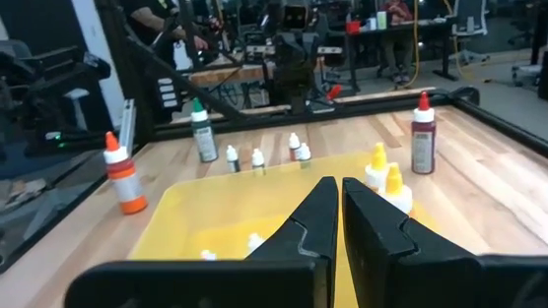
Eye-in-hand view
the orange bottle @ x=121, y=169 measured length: 119 millimetres
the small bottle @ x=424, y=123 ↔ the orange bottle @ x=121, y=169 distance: 422 millimetres
